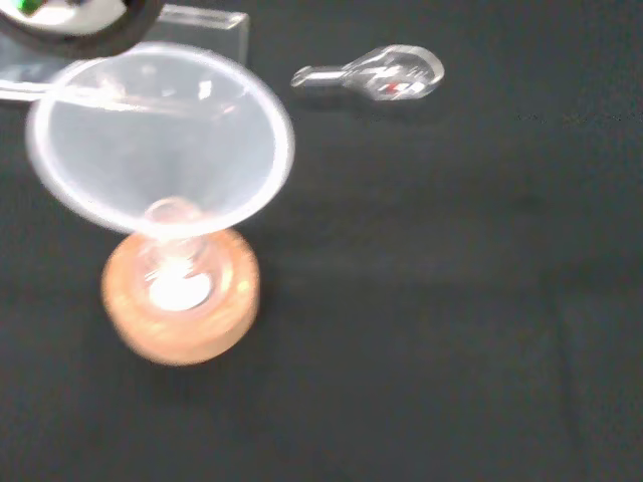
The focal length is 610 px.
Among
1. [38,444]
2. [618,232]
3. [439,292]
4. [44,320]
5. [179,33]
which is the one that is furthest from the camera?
[179,33]

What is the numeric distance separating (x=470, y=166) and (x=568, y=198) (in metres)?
0.069

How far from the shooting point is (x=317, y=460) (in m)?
0.319

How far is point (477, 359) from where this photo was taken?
0.356 meters

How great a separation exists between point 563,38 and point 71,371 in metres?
0.436

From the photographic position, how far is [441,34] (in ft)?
1.596

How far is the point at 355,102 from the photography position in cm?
44.2

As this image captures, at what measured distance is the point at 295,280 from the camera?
14.47 inches

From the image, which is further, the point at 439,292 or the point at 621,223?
the point at 621,223

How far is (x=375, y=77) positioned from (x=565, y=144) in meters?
0.145

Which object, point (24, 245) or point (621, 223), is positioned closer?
point (24, 245)

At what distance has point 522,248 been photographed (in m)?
0.398

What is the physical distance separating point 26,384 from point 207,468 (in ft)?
0.343

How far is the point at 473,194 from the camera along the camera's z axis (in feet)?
1.359

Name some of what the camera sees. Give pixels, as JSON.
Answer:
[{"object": "small glass stopper", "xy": [372, 75]}, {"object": "cork ring", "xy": [182, 302]}]

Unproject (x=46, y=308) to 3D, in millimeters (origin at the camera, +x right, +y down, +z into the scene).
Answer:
(-154, 37, 343)

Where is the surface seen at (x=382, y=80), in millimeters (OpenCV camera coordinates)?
(42, -118, 449)

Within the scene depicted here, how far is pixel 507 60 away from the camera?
48.0 cm
